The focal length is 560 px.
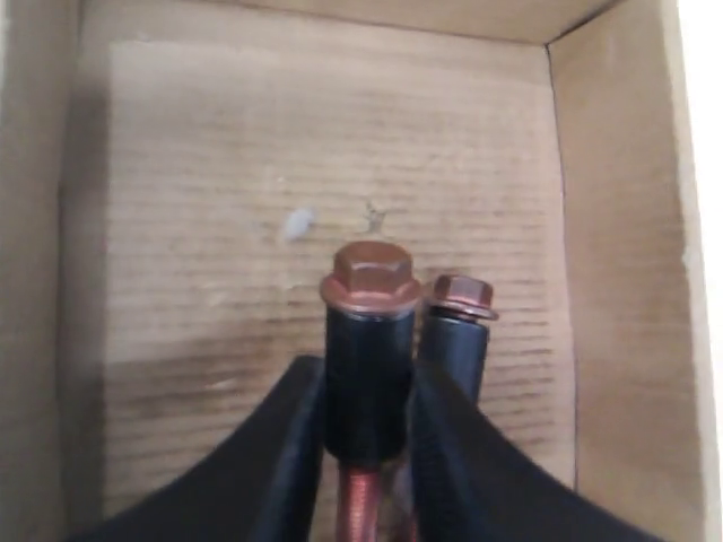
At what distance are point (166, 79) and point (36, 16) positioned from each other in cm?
3.2

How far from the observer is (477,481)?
0.07m

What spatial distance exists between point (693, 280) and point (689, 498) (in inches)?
2.08

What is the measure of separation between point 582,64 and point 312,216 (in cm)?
9.1

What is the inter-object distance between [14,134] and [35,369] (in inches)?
1.76

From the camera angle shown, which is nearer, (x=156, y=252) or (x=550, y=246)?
(x=156, y=252)

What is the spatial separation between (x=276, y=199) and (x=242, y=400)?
5.0 cm

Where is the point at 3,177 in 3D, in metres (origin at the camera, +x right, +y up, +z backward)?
(-0.062, 0.012, -0.098)

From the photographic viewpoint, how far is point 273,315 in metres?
0.14

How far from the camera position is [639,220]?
5.81 inches

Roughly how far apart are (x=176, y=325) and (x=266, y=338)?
0.070 feet

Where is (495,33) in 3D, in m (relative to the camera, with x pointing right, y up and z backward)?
(0.040, 0.064, -0.168)

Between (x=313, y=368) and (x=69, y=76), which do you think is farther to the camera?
(x=69, y=76)

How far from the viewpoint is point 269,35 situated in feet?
0.48

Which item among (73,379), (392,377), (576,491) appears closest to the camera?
(576,491)

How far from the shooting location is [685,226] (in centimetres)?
13.8

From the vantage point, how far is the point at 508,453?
8.0 centimetres

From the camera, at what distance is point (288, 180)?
0.476 feet

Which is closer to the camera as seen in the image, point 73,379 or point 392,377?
point 392,377

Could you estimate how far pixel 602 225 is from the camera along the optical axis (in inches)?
6.22

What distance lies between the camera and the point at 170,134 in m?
0.14

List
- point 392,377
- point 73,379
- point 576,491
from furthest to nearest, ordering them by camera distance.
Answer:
1. point 73,379
2. point 392,377
3. point 576,491

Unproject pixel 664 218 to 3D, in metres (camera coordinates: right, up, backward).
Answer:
(0.076, 0.007, -0.141)
